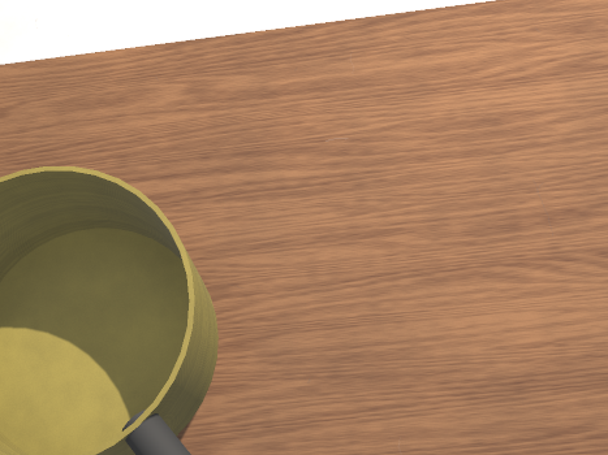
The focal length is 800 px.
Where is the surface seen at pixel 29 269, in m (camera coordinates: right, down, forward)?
(-0.185, 0.028, 0.530)

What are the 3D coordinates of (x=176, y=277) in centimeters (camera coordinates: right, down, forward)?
(-8.4, 3.3, 52.3)

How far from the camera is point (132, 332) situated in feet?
1.679

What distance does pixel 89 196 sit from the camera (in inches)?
19.17

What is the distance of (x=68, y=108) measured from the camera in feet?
1.885

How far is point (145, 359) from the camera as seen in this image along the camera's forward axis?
505 millimetres

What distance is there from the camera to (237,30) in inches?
55.39

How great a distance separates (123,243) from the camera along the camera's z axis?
0.533m

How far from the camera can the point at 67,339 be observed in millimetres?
512

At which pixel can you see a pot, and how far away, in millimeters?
(69,343), 511 millimeters

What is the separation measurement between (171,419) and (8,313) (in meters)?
0.150

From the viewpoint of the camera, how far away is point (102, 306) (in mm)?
519
